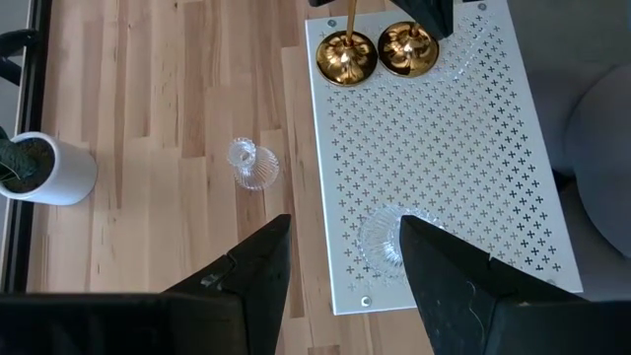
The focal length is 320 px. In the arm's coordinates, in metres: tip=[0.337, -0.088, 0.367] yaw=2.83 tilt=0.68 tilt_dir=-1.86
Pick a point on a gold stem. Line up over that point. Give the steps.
Gold stem: at (349, 28)
Spot straight below the gripper: (335, 270)
Gap right in the picture ~ 0.017 m
Gap up in the picture ~ 0.227 m
Picture right, in the arm's axes = (cos(yaw), sin(yaw)) = (cos(2.83), sin(2.83)) = (-0.952, 0.307)
Picture up, in the arm's axes = (-sin(yaw), cos(yaw)) = (-0.307, -0.952)
Move = gap right * picture right + gap up * picture up = 0.017 * (-0.952, 0.307) + 0.227 * (-0.307, -0.952) = (-0.086, -0.211) m
Target = tip + move = (0.337, -0.088) + (-0.086, -0.211) = (0.251, -0.299) m
Distance to move = sqrt((-0.086)**2 + (-0.211)**2) = 0.228 m
Lined up to begin with (within 0.02 m)? 0.228 >= 0.02, so no
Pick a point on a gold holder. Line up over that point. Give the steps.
Gold holder: at (408, 47)
Spot straight below the gripper: (335, 270)
Gap right in the picture ~ 0.081 m
Gap up in the picture ~ 0.224 m
Picture right, in the arm's axes = (cos(yaw), sin(yaw)) = (cos(2.83), sin(2.83)) = (-0.952, 0.307)
Picture up, in the arm's axes = (-sin(yaw), cos(yaw)) = (-0.307, -0.952)
Move = gap right * picture right + gap up * picture up = 0.081 * (-0.952, 0.307) + 0.224 * (-0.307, -0.952) = (-0.146, -0.188) m
Target = tip + move = (0.337, -0.088) + (-0.146, -0.188) = (0.191, -0.276) m
Distance to move = sqrt((-0.146)**2 + (-0.188)**2) = 0.238 m
Lined up to begin with (within 0.02 m)? 0.238 >= 0.02, so no
